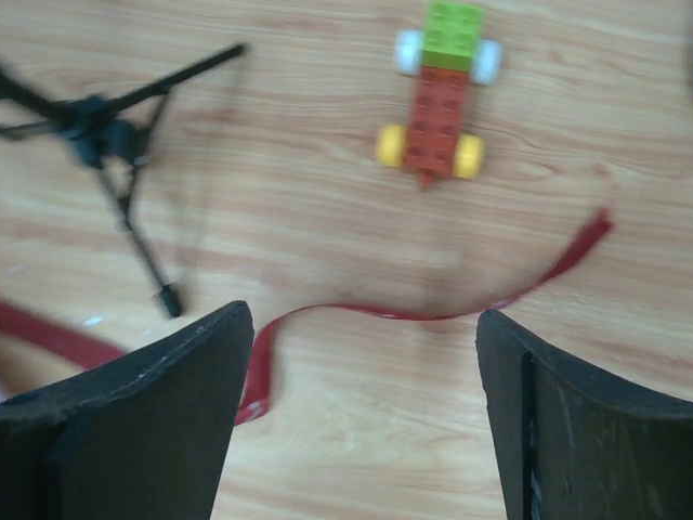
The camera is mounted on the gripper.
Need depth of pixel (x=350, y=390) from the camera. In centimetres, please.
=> approximately 29.9 centimetres
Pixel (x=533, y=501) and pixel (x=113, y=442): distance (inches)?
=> approximately 3.1 inches
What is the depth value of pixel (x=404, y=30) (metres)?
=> approximately 0.318 metres
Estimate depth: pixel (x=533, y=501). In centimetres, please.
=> approximately 8.9 centimetres
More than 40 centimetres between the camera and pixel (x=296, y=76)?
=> nope
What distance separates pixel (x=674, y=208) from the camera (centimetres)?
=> approximately 27.9 centimetres
